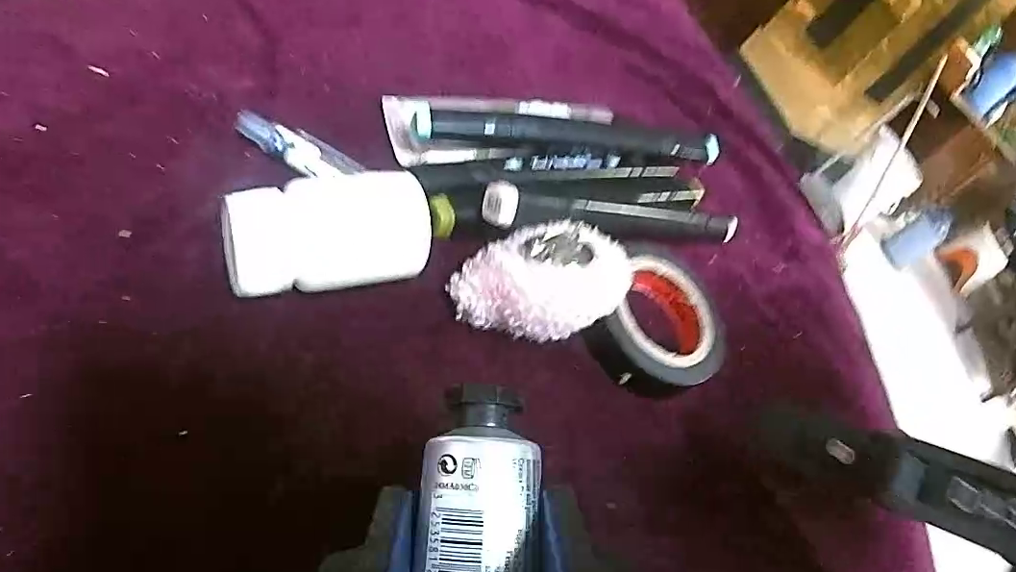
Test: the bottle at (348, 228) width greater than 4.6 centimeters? No.
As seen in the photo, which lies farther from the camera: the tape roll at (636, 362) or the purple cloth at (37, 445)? The tape roll.
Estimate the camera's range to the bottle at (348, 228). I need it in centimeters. 16.8 centimeters.
